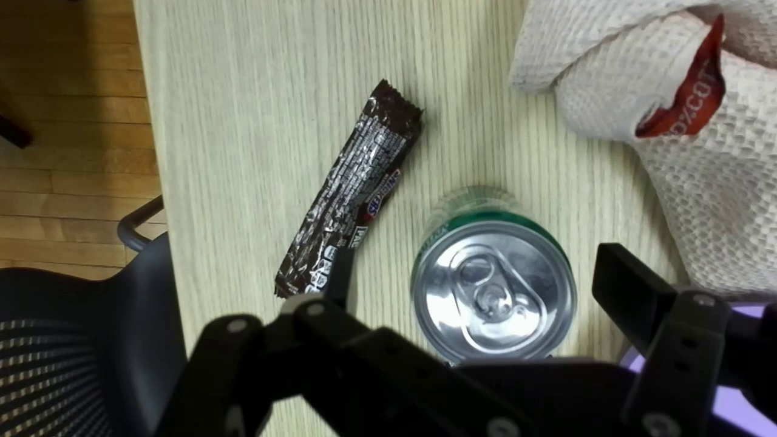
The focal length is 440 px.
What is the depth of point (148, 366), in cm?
59.3
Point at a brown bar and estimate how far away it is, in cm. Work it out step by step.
Pixel: (350, 189)
Edges: (323, 183), (378, 213)
Size in pixels = sqrt((378 - 323)**2 + (213 - 183)**2) = 63 px
Real size ~ 3.4 cm
Distance = focal length * real size / size in pixels = 440 * 3.4 / 63 = 23.7 cm
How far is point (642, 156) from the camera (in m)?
0.209
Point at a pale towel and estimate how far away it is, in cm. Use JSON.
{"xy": [726, 199], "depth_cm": 18.7}
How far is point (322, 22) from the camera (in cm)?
23.9
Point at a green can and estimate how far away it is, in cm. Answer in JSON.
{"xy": [495, 297], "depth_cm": 14.8}
